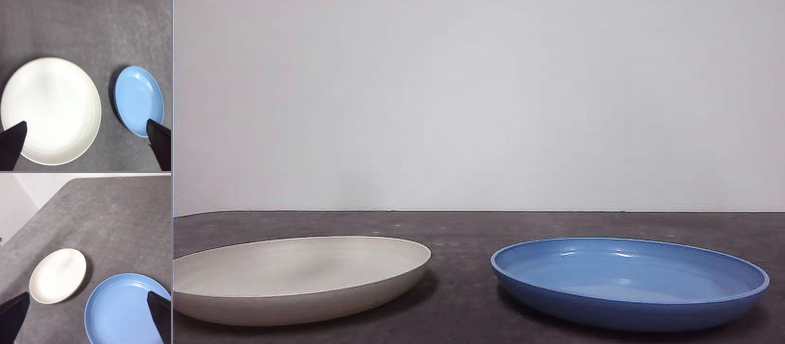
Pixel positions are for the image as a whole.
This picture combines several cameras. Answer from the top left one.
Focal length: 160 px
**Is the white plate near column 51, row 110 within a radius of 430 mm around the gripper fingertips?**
yes

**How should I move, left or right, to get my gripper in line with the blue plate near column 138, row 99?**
right

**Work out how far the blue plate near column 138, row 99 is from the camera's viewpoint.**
approximately 478 mm

